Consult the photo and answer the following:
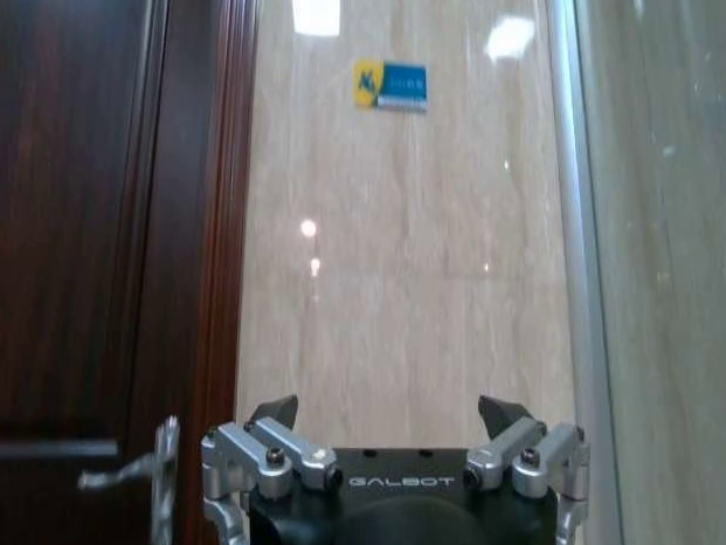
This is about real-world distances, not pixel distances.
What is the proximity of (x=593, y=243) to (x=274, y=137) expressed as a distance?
20.12 inches

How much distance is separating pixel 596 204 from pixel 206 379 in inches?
24.11

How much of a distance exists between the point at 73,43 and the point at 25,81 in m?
0.090

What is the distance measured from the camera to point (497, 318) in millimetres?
577

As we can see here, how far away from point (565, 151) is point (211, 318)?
588 millimetres

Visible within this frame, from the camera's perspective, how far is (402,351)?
55.3cm

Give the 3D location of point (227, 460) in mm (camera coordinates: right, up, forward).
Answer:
(-53, -55, 149)

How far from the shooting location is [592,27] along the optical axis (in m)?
0.645

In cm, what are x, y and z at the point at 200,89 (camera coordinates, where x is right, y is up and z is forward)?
(-29.4, 24.8, 70.0)

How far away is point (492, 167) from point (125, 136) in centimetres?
62.9

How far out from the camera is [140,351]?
0.609m

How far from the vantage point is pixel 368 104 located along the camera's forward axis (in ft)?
2.033

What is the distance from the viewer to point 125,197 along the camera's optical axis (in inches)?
25.76

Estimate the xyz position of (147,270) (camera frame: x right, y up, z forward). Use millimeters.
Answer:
(-353, 2, 634)

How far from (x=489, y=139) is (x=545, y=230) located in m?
0.144

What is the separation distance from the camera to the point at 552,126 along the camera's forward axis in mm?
649

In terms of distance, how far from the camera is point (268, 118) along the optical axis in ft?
1.963

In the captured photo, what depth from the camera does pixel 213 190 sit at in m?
0.558
